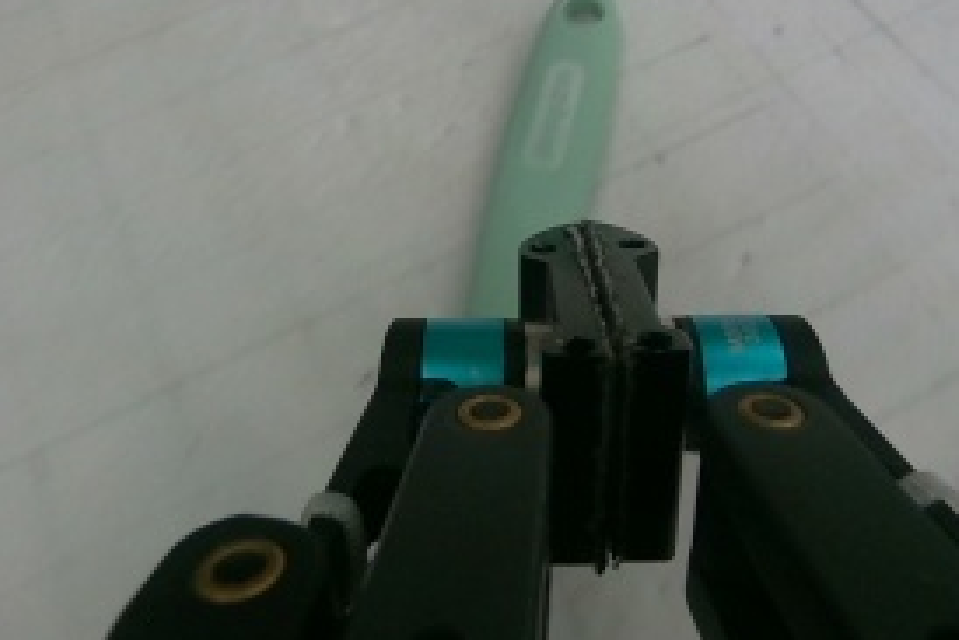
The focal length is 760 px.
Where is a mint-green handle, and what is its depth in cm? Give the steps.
Pixel: (551, 148)
Edge pixels: (502, 143), (601, 166)
Apparent size = √((601 − 502)² + (166 − 143)²) = 102 px
Physical size ≈ 1.9 cm
Depth = focal length × physical size ÷ apparent size = 760 × 1.9 ÷ 102 = 14.2 cm
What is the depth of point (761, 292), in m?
0.129
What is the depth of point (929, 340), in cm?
12.3
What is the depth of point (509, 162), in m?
0.142
